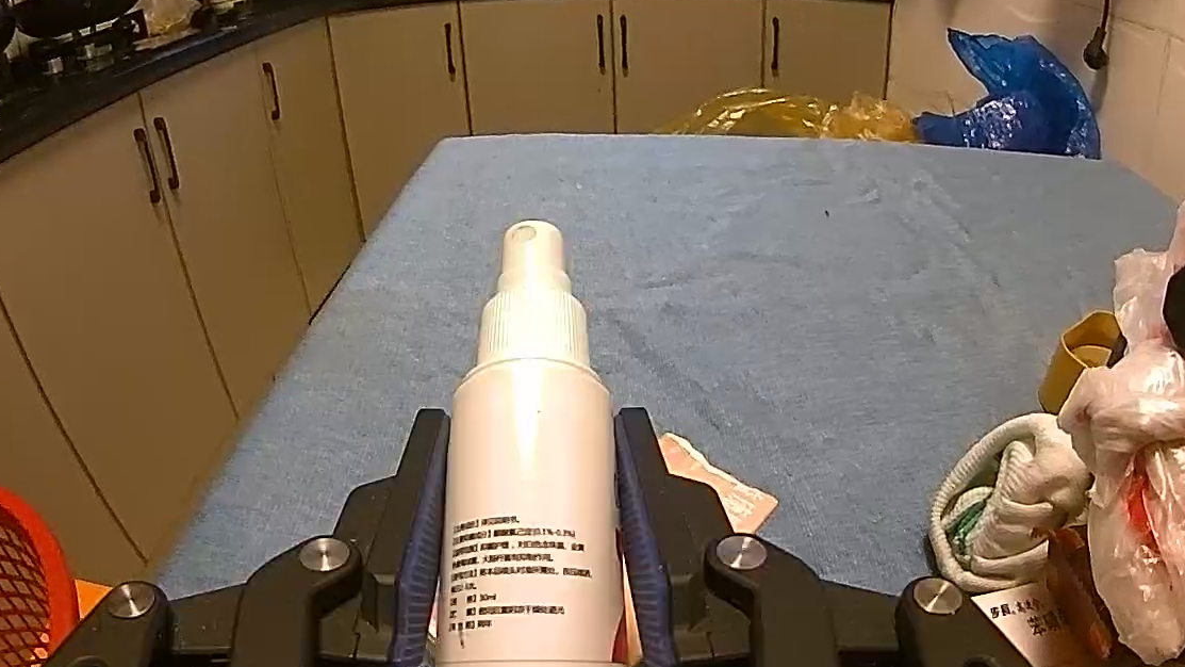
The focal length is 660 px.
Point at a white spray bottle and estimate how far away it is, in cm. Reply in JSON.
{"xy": [533, 488], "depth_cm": 9.5}
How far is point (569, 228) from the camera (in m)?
0.397
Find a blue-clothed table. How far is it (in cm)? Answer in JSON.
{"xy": [805, 275], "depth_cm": 33.3}
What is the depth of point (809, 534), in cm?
18.8
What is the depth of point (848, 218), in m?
0.391
